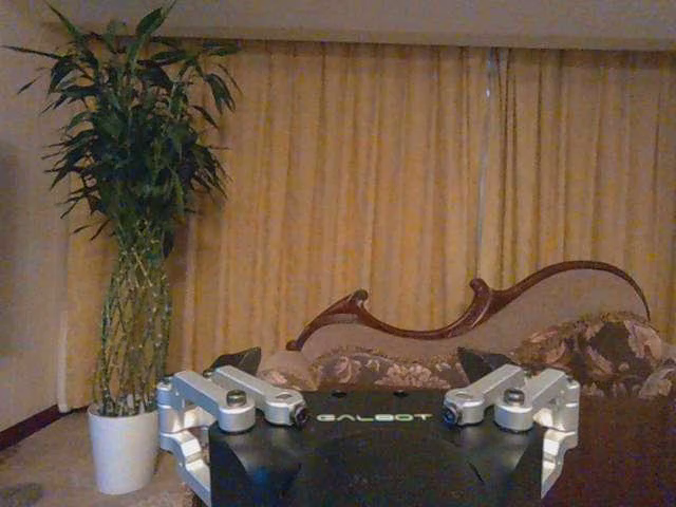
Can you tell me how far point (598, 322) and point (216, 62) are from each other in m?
2.468

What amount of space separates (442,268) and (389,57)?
1311 mm

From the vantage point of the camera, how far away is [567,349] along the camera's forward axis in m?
1.680

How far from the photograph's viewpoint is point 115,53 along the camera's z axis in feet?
6.064

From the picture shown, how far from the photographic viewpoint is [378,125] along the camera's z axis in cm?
249.1

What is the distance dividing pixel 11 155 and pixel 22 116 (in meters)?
0.225

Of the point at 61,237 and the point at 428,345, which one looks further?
the point at 61,237

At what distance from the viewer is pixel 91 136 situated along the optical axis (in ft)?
5.724

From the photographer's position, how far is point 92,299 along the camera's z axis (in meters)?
2.502

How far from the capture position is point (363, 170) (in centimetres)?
249.2

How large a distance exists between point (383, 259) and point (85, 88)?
1.698 meters

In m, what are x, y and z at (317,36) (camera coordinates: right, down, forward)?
(-0.130, -1.282, 2.386)

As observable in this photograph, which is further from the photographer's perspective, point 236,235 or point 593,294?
point 236,235

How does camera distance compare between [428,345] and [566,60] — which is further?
[566,60]

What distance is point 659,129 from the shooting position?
2469 mm

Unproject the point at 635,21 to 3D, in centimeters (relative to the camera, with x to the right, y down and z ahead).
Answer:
(146.8, -117.7, 205.2)

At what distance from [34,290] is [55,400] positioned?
27.80 inches

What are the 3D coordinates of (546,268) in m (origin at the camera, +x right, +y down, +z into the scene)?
(0.988, 0.050, 1.975)

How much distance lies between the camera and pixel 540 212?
8.158 ft

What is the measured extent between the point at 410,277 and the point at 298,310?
705 millimetres

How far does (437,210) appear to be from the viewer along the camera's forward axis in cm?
248.5
